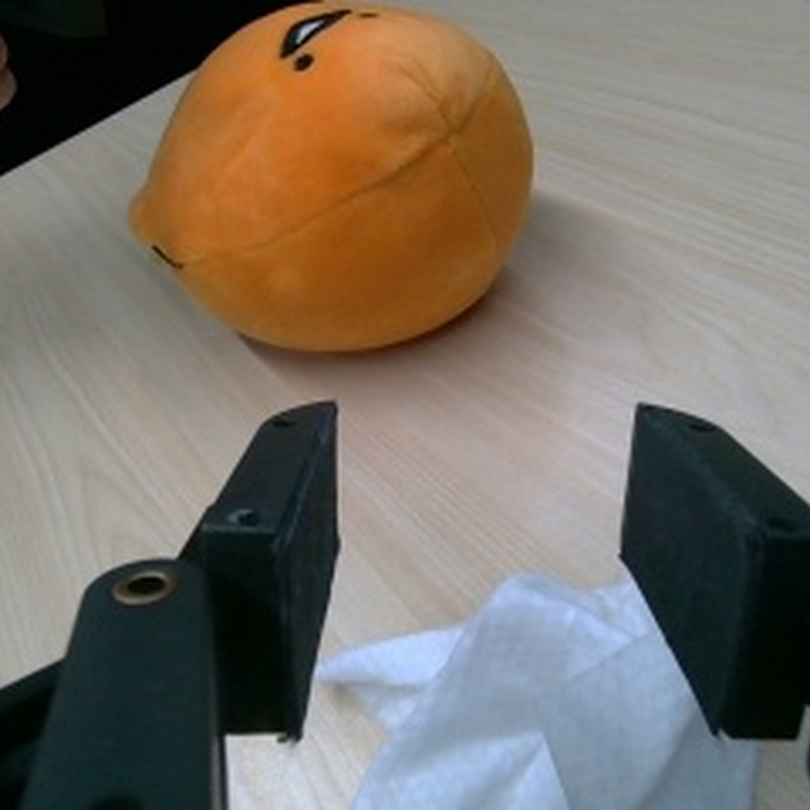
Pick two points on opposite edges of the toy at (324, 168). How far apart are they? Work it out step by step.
Actual size ≈ 11.4 cm
Edges: (181, 103), (507, 252)
Size in the image = √((507 − 181)² + (252 − 103)²) = 358 px
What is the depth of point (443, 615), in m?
0.194
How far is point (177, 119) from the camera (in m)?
0.238
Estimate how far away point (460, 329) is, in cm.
27.2
